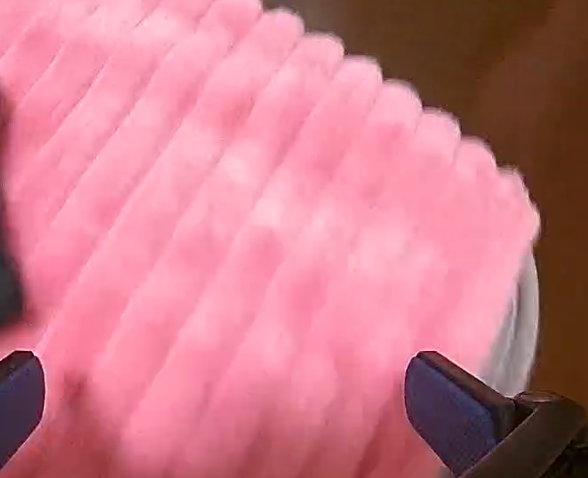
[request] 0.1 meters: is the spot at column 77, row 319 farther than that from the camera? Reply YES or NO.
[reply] YES
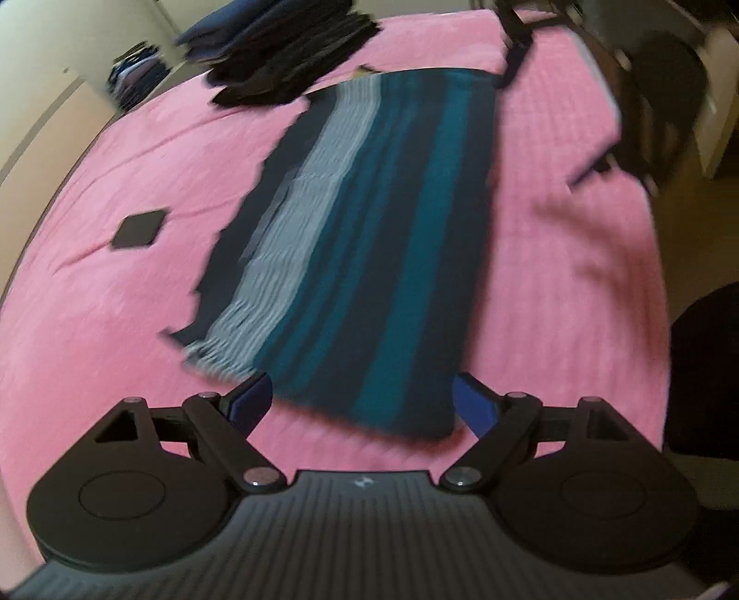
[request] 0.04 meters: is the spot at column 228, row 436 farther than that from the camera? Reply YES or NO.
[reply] YES
